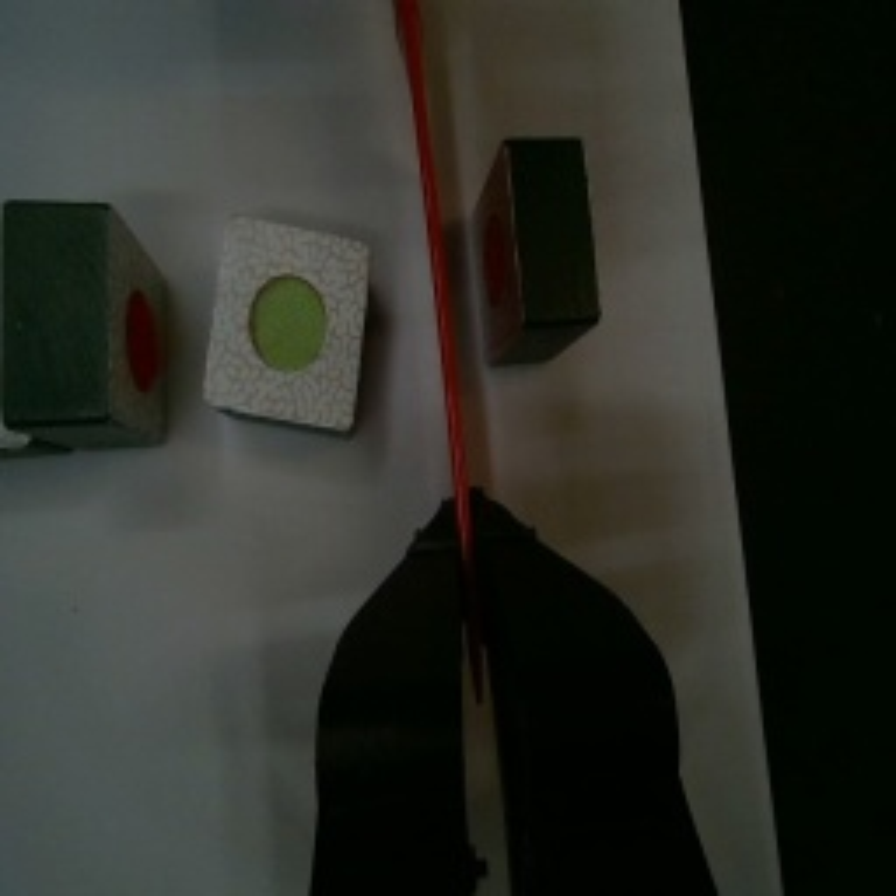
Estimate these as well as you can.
[request] What distance separates the board seen at (211, 670) from the camera?
[reply] I'd say 13.4 centimetres.
[request] Jaw opening for the sushi seen at (292, 327)?
[reply] Best guess: 3.1 centimetres.
[request] Checking: how far is the sushi seen at (292, 327) from the board seen at (211, 670)?
[reply] 6.8 centimetres
